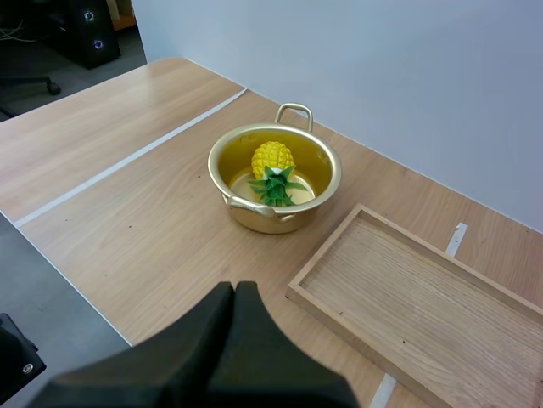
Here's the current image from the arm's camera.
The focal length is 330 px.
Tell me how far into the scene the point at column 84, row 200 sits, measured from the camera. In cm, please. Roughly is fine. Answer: about 44 centimeters
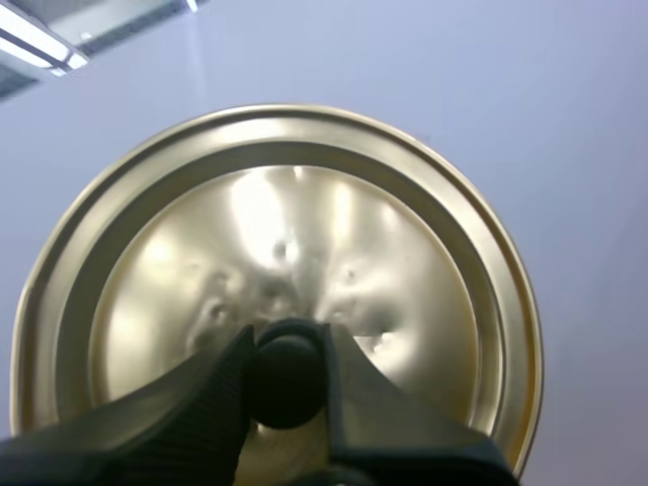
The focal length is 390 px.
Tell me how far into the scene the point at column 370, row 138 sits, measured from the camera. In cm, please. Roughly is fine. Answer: about 15 centimeters
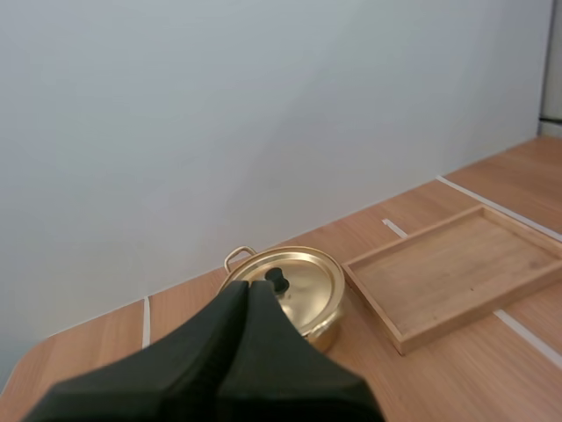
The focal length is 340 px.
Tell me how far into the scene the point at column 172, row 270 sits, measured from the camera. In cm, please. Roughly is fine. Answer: about 60 centimeters
